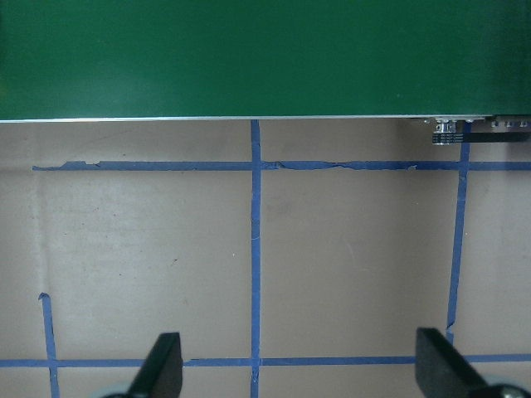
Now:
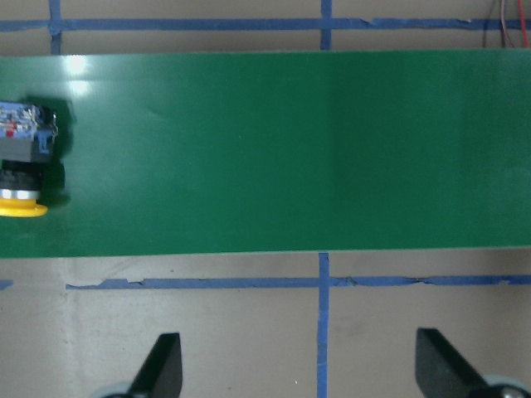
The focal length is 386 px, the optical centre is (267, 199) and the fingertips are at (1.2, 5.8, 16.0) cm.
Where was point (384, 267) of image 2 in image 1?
[308, 152]
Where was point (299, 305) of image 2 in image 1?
[235, 186]
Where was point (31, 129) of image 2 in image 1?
out of view
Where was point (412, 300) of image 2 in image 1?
[333, 182]
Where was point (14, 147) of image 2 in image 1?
out of view
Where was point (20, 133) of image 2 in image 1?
out of view
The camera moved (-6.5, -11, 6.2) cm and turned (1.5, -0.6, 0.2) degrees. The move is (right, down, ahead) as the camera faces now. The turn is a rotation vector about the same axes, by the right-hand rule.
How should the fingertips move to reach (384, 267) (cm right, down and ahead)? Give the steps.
Same point in image 1: (308, 152)
Lens distortion: small
Without the rotation = (308, 152) rotated by (-1.5, 0.6, -0.2) degrees = (312, 162)
Shift in y = 162 - 267 = -105 px
Pixels from centre = 162 - 199 = -37 px
Depth = (focal length * move down - pixels from centre * move ahead) / shift = (386 * (-11) - (-37) * 6.2) / (-105) = (-4246 - (-229.4)) / (-105) = -4016.6 / (-105) = 38.3 cm
Right of the camera = (x - centre x) * depth / focal length = (384 - 267) * 38.3 / 386 = 11.6 cm
Down from the camera = (y - centre y) * depth / focal length = (267 - 199) * 38.3 / 386 = 6.7 cm
Offset = (right, down, depth) - fingertips = (11.6, 6.7, 38.3) - (1.2, 5.8, 16.0) = (10.4, 0.9, 22.3) cm
Between the fingers? no
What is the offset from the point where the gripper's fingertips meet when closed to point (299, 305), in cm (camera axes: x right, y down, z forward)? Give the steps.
Same point in image 1: (235, 186)
Lens distortion: small
Without the rotation = (235, 186) rotated by (-1.5, 0.6, -0.2) degrees = (239, 196)
Shift in y = 196 - 305 = -109 px
Pixels from centre = 196 - 199 = -3 px
Depth = (focal length * move down - pixels from centre * move ahead) / shift = (386 * (-11) - (-3) * 6.2) / (-109) = (-4246 - (-18.6)) / (-109) = -4227.4 / (-109) = 38.8 cm
Right of the camera = (x - centre x) * depth / focal length = (299 - 267) * 38.8 / 386 = 3.2 cm
Down from the camera = (y - centre y) * depth / focal length = (305 - 199) * 38.8 / 386 = 10.7 cm
Offset = (right, down, depth) - fingertips = (3.2, 10.7, 38.8) - (1.2, 5.8, 16.0) = (2.0, 4.9, 22.8) cm
Between the fingers? no
